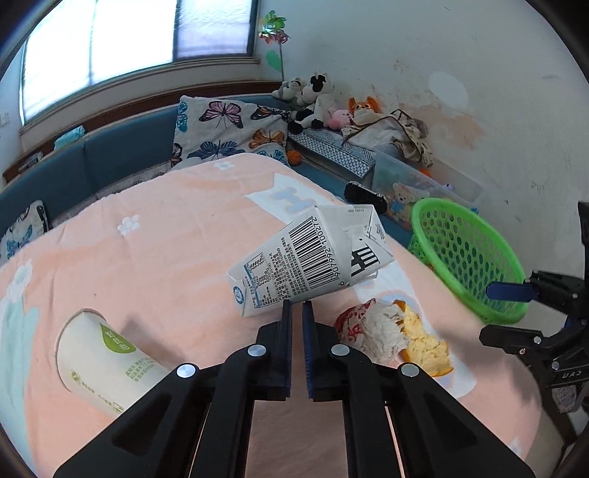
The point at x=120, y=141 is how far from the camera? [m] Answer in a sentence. Seen from the camera, the point at x=120, y=141 lies at a depth of 0.713 m.
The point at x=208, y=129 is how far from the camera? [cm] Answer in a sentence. The range from the camera to the point at x=208, y=129 is 86.8 cm.
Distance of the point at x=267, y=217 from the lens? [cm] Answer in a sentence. From the viewpoint of this photo, the point at x=267, y=217 is 29.3 cm away.
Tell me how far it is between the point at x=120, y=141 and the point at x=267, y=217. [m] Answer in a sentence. The Euclidean distance from the point at x=120, y=141 to the point at x=267, y=217 measures 0.974 m.
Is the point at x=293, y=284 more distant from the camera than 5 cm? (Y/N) Y.
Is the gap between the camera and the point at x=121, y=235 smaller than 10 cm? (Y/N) N.
